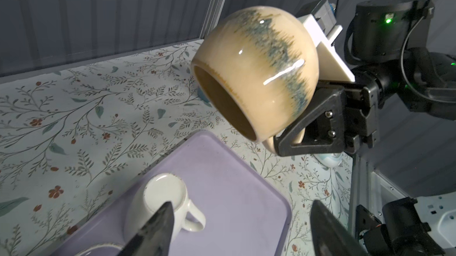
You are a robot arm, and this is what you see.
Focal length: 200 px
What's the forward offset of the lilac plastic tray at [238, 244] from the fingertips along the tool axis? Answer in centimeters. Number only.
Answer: 13.7
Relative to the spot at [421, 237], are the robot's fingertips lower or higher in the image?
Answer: higher
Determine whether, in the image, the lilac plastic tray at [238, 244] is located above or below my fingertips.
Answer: below
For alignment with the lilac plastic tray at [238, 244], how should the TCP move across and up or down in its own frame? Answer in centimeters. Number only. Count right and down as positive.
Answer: (-0.3, 27.2)
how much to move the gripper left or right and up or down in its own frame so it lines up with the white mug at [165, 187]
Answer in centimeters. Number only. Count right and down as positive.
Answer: (-9.7, 12.0)
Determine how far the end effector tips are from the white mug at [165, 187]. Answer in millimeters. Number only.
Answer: 194
